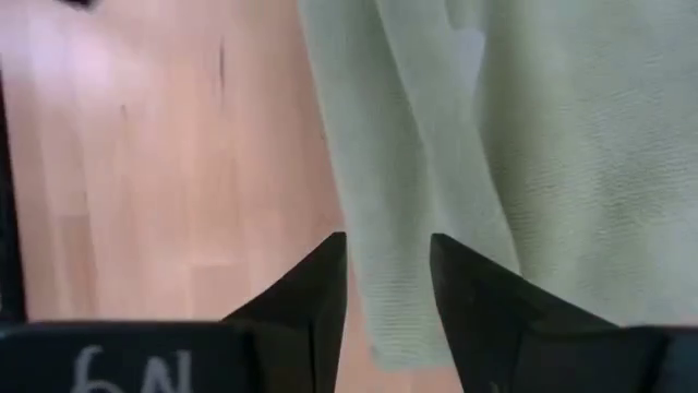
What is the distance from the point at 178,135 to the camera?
0.720ft

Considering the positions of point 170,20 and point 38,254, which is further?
point 38,254

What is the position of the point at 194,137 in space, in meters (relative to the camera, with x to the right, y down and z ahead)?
(-0.094, -0.037, 0.215)

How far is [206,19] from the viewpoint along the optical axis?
207mm

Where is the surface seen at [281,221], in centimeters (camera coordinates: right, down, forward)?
(-3.7, 1.3, 19.6)

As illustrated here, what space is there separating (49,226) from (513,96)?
12.97 inches

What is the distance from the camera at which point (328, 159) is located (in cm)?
18.4

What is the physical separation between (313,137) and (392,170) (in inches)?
1.94

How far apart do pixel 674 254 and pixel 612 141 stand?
0.049 metres

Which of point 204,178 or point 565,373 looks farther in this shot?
point 204,178

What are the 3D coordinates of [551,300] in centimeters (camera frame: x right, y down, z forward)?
(3.8, 1.9, 6.6)

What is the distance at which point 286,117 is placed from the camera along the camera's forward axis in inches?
7.53

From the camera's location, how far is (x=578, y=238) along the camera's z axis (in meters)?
0.146

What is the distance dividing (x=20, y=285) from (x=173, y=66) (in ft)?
0.759

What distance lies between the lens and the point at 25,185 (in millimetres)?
278

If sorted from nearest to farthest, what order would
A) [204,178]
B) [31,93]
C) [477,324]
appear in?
[477,324] → [204,178] → [31,93]

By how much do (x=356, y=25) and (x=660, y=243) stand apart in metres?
0.156

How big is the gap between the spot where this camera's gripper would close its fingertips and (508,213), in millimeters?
73

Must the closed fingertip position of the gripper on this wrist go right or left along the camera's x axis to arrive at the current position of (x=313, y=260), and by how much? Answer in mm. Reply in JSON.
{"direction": "left", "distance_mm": 19}

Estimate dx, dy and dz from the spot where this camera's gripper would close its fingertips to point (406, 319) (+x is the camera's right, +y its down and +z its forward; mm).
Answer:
(14, 35, 48)

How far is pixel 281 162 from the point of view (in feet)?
0.635

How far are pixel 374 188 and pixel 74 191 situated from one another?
9.15 inches

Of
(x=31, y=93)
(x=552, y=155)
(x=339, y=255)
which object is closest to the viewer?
(x=339, y=255)

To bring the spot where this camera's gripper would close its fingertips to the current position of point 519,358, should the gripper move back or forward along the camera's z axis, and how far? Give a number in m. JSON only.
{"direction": "back", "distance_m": 0.057}

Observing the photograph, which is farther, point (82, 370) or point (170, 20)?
point (170, 20)

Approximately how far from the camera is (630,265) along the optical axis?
0.140 meters

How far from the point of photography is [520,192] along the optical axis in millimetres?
151
